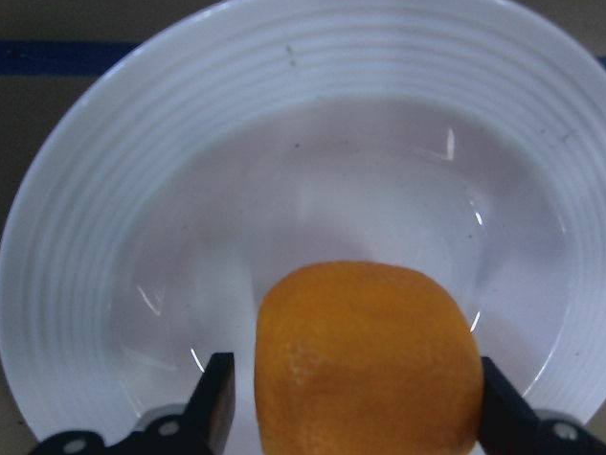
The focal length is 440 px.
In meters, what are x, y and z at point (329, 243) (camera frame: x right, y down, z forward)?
(0.011, 0.006, 0.174)

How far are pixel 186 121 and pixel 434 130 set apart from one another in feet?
0.256

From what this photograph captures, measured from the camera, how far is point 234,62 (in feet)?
0.388

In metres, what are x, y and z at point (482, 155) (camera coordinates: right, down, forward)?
(0.060, -0.024, 0.148)

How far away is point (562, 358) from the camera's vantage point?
0.179 metres

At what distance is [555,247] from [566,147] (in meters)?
0.039

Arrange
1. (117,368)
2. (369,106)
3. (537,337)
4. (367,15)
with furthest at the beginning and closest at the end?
(537,337) → (117,368) → (369,106) → (367,15)

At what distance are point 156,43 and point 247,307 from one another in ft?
0.348

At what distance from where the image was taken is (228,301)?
6.96 inches

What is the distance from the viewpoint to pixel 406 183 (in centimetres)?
16.1

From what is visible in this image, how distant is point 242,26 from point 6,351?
0.122 metres

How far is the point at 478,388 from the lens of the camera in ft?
0.438

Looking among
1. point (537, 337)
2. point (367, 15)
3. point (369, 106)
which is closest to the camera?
point (367, 15)

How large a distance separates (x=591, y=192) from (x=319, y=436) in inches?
4.71

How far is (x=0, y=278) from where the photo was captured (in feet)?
0.425

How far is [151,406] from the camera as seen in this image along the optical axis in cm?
16.7

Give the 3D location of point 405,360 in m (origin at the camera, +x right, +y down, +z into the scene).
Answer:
(0.028, 0.036, 0.119)

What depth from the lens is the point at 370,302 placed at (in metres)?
0.129

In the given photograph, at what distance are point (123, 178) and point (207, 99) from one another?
1.32 inches

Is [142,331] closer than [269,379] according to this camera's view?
No

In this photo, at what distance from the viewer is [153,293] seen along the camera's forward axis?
0.156 meters

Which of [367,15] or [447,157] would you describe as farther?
[447,157]

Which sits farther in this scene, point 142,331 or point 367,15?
point 142,331
